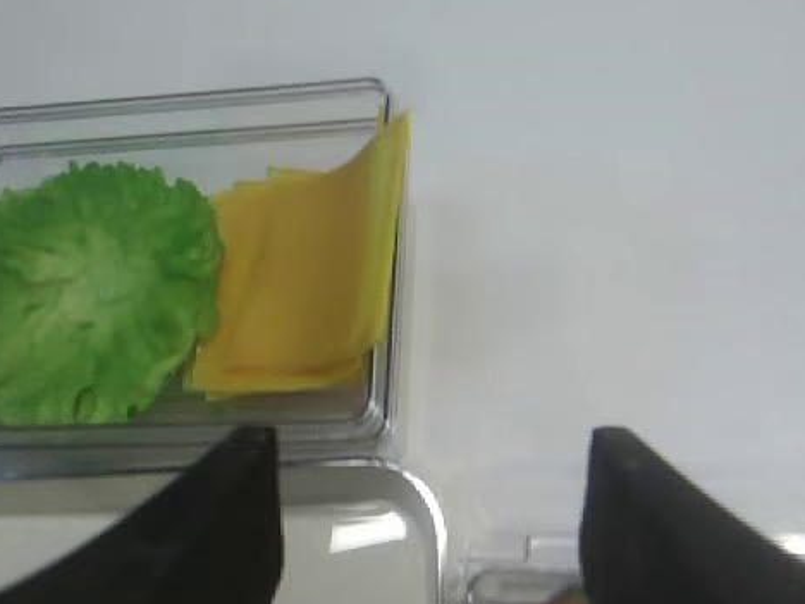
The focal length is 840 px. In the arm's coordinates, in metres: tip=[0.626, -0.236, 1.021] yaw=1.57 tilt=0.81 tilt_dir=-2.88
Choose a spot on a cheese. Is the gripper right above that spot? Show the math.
Cheese: pixel (305, 265)
Where the gripper would land: (563, 586)
Error right in the picture ≈ -0.089 m
Error up in the picture ≈ 0.117 m
Picture right, in the arm's axes = (cos(yaw), sin(yaw)) = (cos(1.57), sin(1.57)) = (0.001, 1.000)
Picture up, in the arm's axes = (-sin(yaw), cos(yaw)) = (-1.000, 0.001)
Move = error right × picture right + error up × picture up = -0.089 × (0.001, 1.000) + 0.117 × (-1.000, 0.001) = (-0.117, -0.089) m
New position = tip + move = (0.626, -0.236) + (-0.117, -0.089) = (0.509, -0.325) m
Length of the move = √((-0.117)² + (-0.089)²) = 0.147 m
Lined up (within 0.02 m)? 0.147 ≥ 0.02, so no
